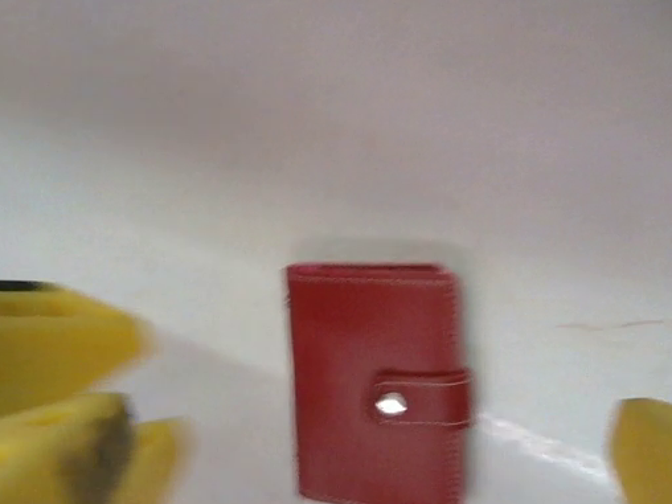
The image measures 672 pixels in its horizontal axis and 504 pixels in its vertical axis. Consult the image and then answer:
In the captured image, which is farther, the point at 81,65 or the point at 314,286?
the point at 81,65

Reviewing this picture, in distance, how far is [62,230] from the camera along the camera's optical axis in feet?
1.036

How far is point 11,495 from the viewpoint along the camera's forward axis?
0.068m

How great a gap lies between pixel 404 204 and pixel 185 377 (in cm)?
15.5

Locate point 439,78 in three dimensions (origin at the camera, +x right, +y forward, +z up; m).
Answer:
(0.042, 0.205, 0.070)

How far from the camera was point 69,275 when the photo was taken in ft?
1.044

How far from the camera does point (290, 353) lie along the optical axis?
0.237m

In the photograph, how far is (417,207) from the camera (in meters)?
0.216

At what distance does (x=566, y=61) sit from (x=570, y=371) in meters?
0.117

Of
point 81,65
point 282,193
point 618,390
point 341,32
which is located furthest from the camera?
point 81,65

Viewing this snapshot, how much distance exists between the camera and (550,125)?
0.189 meters

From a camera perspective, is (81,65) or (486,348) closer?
(486,348)

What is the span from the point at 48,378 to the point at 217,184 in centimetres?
11.9

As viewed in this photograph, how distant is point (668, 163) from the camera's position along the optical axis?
0.173 meters

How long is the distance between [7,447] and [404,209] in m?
0.168

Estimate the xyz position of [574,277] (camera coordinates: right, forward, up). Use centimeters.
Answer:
(9.0, 19.1, -1.0)

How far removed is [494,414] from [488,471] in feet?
0.083

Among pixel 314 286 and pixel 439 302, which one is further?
pixel 314 286

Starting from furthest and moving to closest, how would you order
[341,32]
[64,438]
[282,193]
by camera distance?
1. [282,193]
2. [341,32]
3. [64,438]

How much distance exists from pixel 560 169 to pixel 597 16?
5.6cm

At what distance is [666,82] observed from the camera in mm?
170

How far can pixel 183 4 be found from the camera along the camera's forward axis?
25.8cm

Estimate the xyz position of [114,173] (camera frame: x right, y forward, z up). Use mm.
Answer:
(-122, 292, 43)
